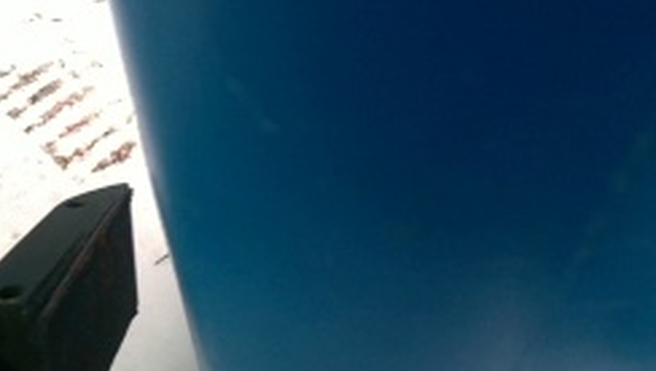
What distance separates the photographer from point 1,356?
6.4 centimetres

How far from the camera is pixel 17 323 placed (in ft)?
0.206

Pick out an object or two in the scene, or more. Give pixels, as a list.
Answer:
- bottle [461, 159]

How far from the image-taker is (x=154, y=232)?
16.8 cm

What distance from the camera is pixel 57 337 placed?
67 millimetres

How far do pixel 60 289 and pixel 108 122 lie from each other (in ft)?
0.451

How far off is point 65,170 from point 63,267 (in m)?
0.121

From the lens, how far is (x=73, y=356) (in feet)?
0.236

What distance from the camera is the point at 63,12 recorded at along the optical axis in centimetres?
23.5

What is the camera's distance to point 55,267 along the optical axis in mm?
70

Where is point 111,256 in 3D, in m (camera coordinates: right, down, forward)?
(-0.032, 0.011, 0.085)

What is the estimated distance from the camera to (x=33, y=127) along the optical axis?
192 millimetres

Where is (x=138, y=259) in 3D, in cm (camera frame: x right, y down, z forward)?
(-5.4, 2.1, 16.1)
